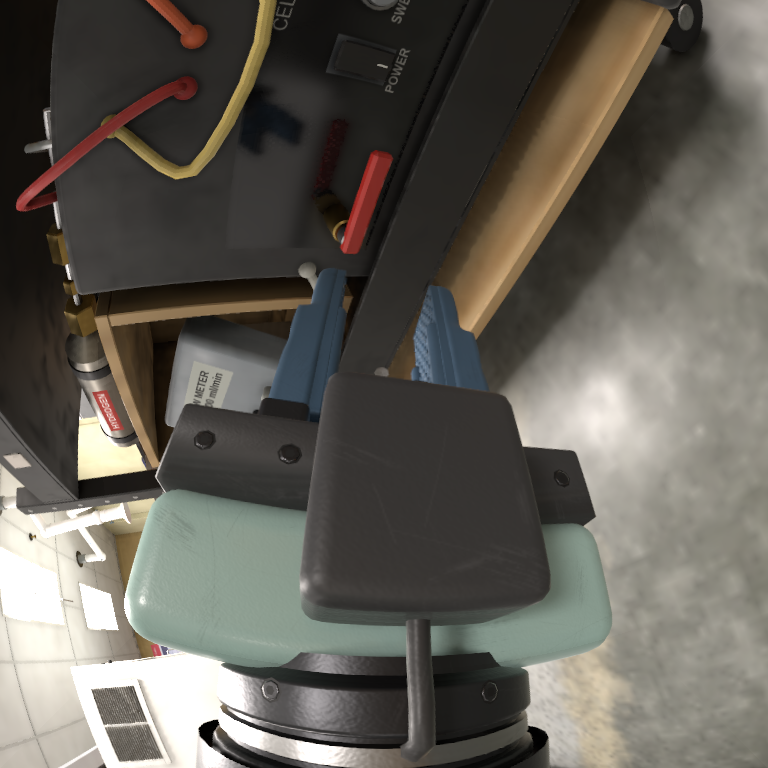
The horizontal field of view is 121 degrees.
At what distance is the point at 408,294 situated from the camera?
318 mm

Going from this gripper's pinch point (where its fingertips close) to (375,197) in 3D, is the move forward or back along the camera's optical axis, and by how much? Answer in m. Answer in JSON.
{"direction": "forward", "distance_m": 0.039}

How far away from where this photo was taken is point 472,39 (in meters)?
0.143

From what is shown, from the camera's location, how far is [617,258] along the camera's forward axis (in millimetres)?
305

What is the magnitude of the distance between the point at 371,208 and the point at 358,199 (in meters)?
0.010

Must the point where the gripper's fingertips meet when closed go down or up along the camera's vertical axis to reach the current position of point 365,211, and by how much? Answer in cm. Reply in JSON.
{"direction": "up", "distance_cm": 6.8}

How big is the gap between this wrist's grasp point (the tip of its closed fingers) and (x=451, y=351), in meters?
0.050

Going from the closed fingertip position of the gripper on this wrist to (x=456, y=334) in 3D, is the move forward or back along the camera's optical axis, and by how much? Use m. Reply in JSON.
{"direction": "back", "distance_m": 0.031}

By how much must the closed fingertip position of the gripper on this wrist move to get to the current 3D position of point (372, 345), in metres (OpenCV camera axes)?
(-0.011, -0.004, 0.205)

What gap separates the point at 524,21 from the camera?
13.4 centimetres

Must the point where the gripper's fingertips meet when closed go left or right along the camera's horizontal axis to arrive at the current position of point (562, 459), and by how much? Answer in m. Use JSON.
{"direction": "right", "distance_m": 0.044}

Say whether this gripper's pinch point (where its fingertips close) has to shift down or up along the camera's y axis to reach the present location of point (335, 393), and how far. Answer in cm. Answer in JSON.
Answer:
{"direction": "down", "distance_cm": 3.6}

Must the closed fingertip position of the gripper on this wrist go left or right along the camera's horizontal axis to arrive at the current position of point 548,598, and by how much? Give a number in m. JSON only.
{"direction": "right", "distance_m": 0.031}

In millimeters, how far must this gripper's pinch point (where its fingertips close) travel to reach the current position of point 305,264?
136

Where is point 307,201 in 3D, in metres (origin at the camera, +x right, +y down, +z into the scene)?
(-0.051, -0.123, 0.221)

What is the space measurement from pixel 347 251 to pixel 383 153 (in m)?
0.067

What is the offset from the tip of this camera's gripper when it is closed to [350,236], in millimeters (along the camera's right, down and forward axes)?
(-20, -56, 57)

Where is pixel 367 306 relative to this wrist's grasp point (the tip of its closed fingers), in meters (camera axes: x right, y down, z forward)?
(-0.013, -0.033, 0.156)

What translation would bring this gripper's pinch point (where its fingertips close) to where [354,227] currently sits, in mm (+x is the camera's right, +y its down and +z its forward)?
(-17, -60, 52)
